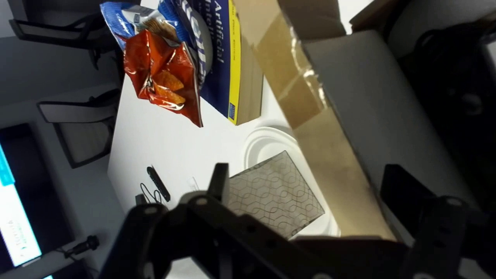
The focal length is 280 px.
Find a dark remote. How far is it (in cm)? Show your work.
Pixel: (154, 175)
Opposite edges: (148, 166), (169, 201)
Size in pixels = sqrt((169 - 148)^2 + (201 - 166)^2) = 41 px
Physical size ≈ 17.6 cm
Depth = focal length * physical size / size in pixels = 280 * 17.6 / 41 = 120.2 cm
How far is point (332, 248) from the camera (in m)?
0.091
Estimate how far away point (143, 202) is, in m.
1.649
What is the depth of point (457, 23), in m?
0.217
